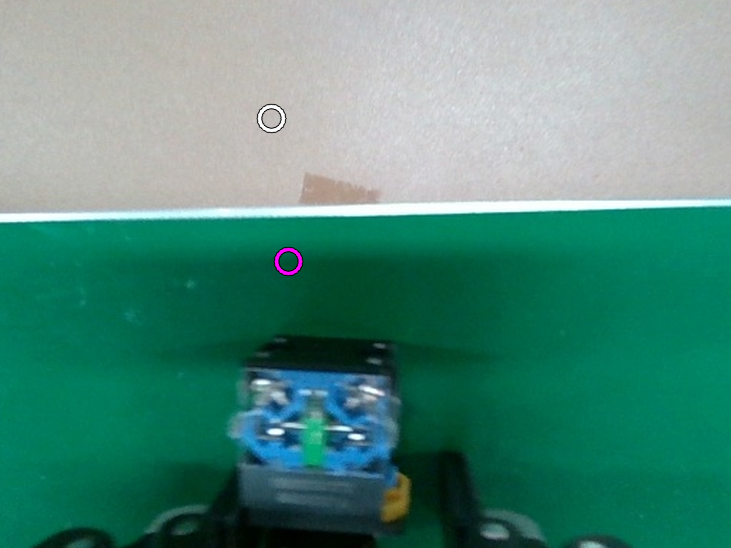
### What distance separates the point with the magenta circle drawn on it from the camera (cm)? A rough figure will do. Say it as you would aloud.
fourteen centimetres

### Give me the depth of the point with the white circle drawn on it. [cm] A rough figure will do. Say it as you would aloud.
twenty-one centimetres

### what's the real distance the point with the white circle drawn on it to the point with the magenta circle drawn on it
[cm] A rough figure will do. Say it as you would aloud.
nine centimetres

